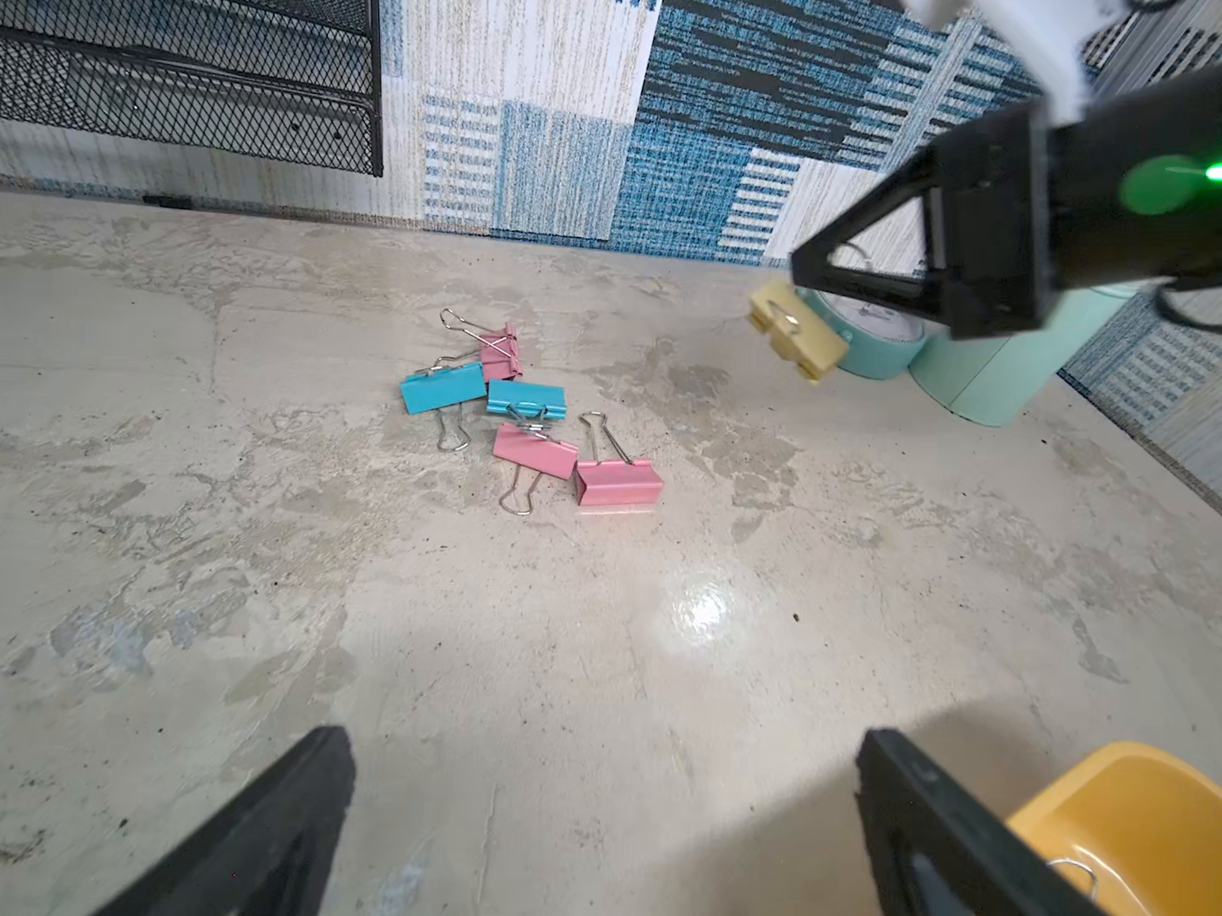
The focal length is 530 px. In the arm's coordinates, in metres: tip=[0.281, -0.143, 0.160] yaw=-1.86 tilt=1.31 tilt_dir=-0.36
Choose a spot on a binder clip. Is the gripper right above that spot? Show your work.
Binder clip: pixel (532, 399)
Spot straight below the gripper: (513, 911)
Error right in the image: about -0.023 m (measured parallel to the ground, though from here the point appears right of the landing spot)
Error up in the image: about 0.242 m
Image right, in the arm's axes = (cos(yaw), sin(yaw)) = (cos(-1.86), sin(-1.86)) = (-0.285, -0.958)
Image up, in the arm's axes = (-sin(yaw), cos(yaw)) = (0.958, -0.285)
Move = error right * image right + error up * image up = -0.023 * (-0.285, -0.958) + 0.242 * (0.958, -0.285) = (0.238, -0.047) m
Goal = tip + move = (0.281, -0.143) + (0.238, -0.047) = (0.519, -0.190) m
Distance to move = sqrt(0.238^2 + (-0.047)^2) = 0.243 m
Lined up (within 0.02 m)? 0.243 >= 0.02, so no
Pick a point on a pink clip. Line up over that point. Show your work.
Pink clip: pixel (520, 444)
Spot straight below the gripper: (513, 911)
Error right in the image: about -0.025 m
Error up in the image: about 0.206 m
Image right, in the arm's axes = (cos(yaw), sin(yaw)) = (cos(-1.86), sin(-1.86)) = (-0.285, -0.958)
Image up, in the arm's axes = (-sin(yaw), cos(yaw)) = (0.958, -0.285)
Move = error right * image right + error up * image up = -0.025 * (-0.285, -0.958) + 0.206 * (0.958, -0.285) = (0.204, -0.035) m
Goal = tip + move = (0.281, -0.143) + (0.204, -0.035) = (0.485, -0.178) m
Distance to move = sqrt(0.204^2 + (-0.035)^2) = 0.207 m
Lined up before the move (within 0.02 m)? 0.207 >= 0.02, so no
